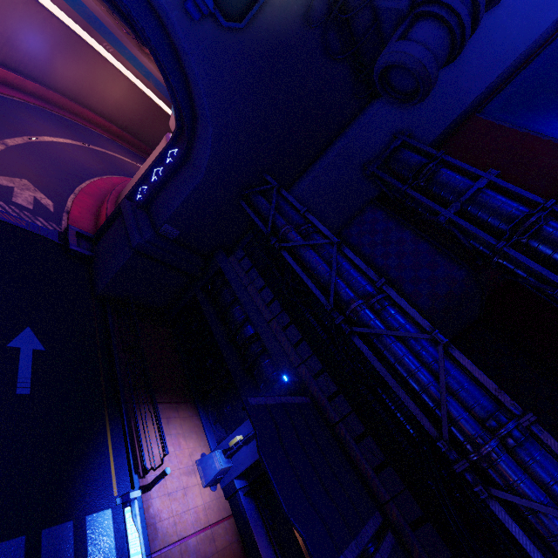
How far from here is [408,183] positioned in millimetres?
14000

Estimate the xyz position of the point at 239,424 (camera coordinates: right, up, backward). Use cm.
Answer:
(-186, -682, -1310)

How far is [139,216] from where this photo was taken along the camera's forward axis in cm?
1525

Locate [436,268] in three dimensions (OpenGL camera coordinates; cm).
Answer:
(750, 52, -1329)

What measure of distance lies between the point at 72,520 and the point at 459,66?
24.4 meters

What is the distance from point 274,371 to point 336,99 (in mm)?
14005

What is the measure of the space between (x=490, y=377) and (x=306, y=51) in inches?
800

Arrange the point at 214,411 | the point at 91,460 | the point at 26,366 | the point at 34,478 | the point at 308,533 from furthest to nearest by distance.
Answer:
the point at 214,411
the point at 26,366
the point at 91,460
the point at 34,478
the point at 308,533

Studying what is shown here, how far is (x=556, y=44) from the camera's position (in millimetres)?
14625

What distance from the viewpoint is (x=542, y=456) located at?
23.2ft

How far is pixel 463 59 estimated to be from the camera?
572 inches

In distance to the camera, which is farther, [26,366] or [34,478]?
[26,366]

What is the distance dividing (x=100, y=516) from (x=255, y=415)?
19.3ft

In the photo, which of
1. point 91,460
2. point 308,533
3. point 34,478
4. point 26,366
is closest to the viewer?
point 308,533

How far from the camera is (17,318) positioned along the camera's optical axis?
426 inches

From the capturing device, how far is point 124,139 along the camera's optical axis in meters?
43.0

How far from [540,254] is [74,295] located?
20537 millimetres

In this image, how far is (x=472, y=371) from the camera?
751 centimetres

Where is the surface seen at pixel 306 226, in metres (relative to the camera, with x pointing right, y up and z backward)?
(1.31, 2.52, -13.33)

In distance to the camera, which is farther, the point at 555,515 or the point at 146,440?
the point at 146,440

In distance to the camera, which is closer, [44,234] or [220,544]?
[220,544]

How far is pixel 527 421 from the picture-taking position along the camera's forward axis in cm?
659

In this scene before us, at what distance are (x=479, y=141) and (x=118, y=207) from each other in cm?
2100
